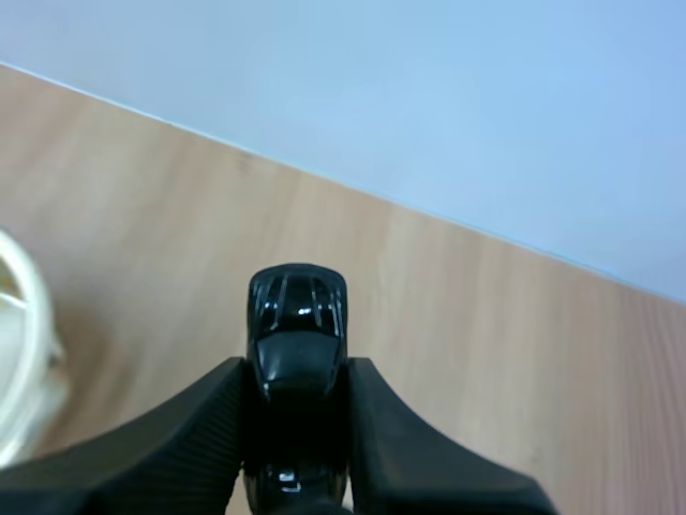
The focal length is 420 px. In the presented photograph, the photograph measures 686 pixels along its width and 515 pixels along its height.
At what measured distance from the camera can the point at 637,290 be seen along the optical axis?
365 mm

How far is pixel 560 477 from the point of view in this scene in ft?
0.930

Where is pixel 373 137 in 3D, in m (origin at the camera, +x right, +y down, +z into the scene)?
(0.020, -0.089, 0.298)

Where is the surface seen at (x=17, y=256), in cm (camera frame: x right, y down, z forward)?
(-16.3, -0.2, 20.4)

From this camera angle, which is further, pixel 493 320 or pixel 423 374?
pixel 493 320

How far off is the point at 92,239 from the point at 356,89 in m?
0.210

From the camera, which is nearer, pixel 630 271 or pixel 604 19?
pixel 604 19

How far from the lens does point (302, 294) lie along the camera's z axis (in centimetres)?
11.1

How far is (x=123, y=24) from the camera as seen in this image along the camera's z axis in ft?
0.888

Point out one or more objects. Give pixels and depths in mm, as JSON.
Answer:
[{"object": "small black toy car", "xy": [297, 334], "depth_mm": 108}]

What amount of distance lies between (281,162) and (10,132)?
20.5 centimetres

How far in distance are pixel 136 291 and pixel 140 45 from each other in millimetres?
168

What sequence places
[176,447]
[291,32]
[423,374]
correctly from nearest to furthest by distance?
[176,447], [291,32], [423,374]

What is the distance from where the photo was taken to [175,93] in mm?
314

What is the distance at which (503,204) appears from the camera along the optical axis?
32.1 centimetres

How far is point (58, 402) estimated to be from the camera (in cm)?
24.5

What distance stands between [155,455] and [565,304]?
0.353 meters

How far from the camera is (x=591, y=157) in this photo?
0.859 feet
